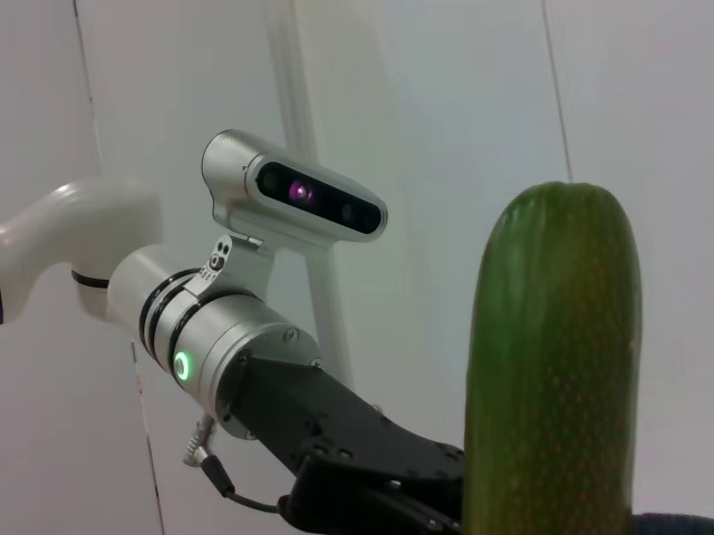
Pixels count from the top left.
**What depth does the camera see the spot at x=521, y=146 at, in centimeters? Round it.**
61 centimeters

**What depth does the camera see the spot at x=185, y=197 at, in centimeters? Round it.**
102 centimeters

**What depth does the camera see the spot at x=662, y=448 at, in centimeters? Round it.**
53 centimeters

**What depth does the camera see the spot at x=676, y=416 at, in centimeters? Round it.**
51 centimeters

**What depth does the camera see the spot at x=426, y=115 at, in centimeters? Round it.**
75 centimeters

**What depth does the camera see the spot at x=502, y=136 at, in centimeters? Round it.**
64 centimeters

